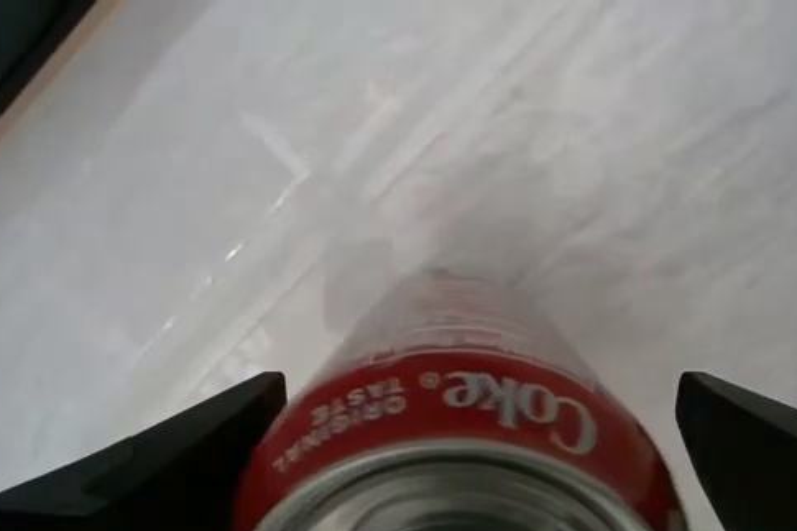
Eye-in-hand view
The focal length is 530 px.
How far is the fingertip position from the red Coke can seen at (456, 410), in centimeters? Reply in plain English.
Measured from the fingertips, the red Coke can seen at (456, 410) is 4.7 cm away.
